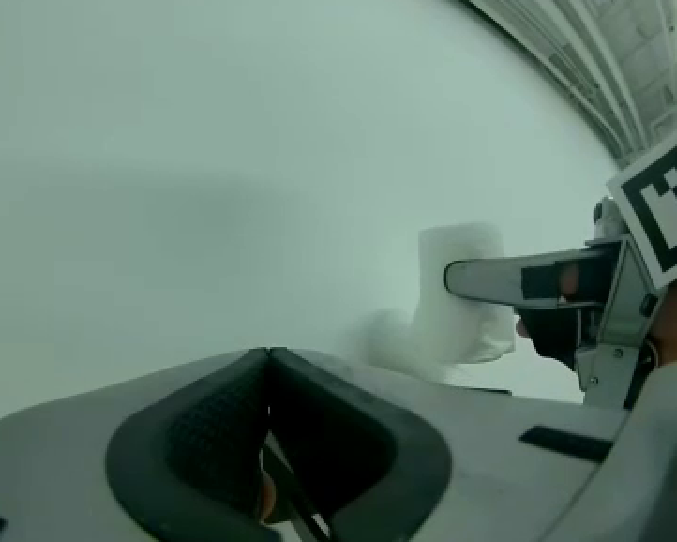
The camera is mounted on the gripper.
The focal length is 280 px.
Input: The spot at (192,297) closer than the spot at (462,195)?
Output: Yep.
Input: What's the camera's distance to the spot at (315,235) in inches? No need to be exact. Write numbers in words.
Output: Eleven inches.
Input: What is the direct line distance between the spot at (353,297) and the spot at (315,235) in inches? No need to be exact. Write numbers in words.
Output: Three inches.
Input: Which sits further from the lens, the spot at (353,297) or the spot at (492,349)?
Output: The spot at (353,297).
